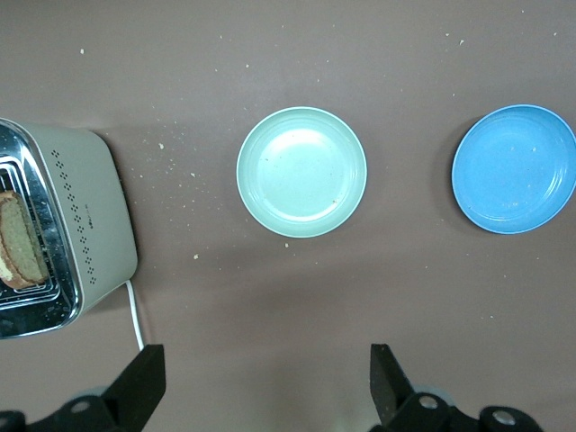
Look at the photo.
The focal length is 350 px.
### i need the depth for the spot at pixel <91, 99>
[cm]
Close to 52.9 cm.

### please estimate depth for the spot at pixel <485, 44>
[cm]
52.2 cm.

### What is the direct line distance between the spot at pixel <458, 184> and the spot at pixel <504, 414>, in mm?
Roughly 508 mm.

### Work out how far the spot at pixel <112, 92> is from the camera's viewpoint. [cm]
Roughly 52.8 cm from the viewpoint.

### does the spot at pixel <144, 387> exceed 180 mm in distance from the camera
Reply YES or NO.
NO.

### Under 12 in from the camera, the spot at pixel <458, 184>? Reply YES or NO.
NO.

